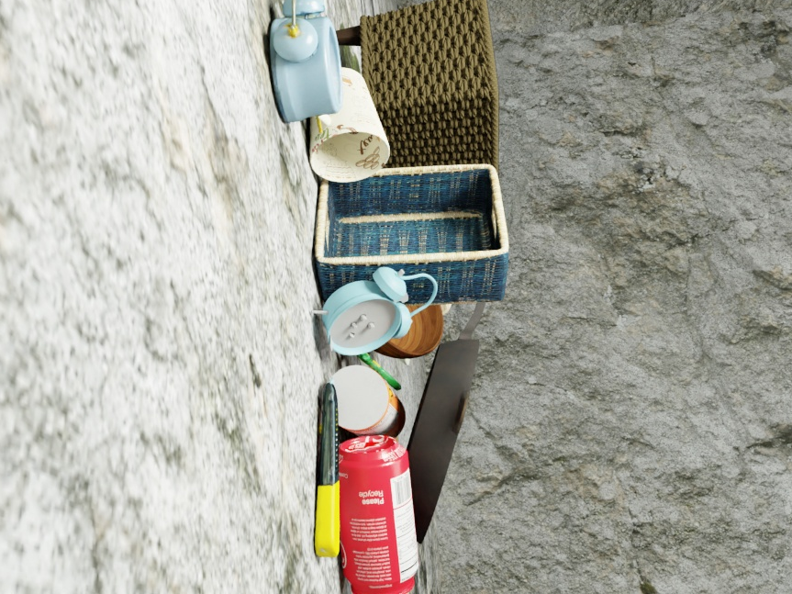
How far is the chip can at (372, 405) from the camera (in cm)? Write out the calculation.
Edges: (337, 406), (403, 406)
Physical size parallel to the image plane ≈ 7.1 cm
Size in pixels = 403 − 337 = 66 px
Focal length ≈ 840 px
Distance from the camera = focal length × physical size / size in pixels = 840 × 7.1 / 66 = 90.4 cm
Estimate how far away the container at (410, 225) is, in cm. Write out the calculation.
Edges: (314, 237), (508, 237)
Physical size parallel to the image plane ≈ 20.0 cm
Size in pixels = 508 − 314 = 194 px
Distance from the camera = focal length × physical size / size in pixels = 840 × 20.0 / 194 = 86.6 cm
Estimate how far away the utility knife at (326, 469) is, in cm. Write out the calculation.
Edges: (327, 382), (327, 557)
Physical size parallel to the image plane ≈ 15.5 cm
Size in pixels = 557 − 382 = 175 px
Distance from the camera = focal length × physical size / size in pixels = 840 × 15.5 / 175 = 74.4 cm
